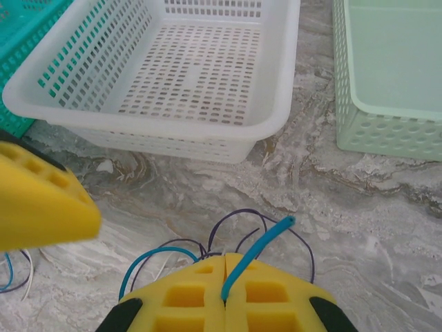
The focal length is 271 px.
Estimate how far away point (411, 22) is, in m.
0.428
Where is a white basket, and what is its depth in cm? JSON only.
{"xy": [228, 135], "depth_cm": 20.6}
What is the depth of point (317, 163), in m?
0.310
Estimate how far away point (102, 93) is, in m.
0.351
